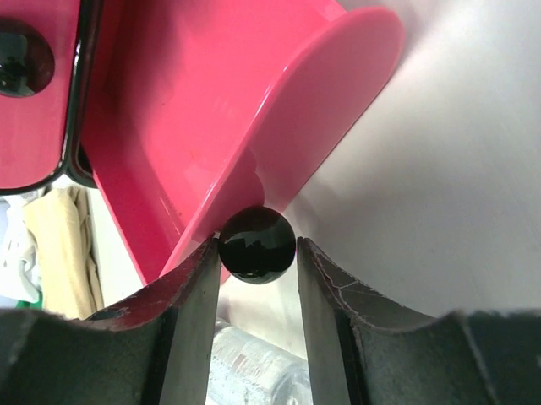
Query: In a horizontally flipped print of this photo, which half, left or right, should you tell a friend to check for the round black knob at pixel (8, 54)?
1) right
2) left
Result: 1
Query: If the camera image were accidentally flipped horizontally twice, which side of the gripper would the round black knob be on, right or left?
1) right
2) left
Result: 2
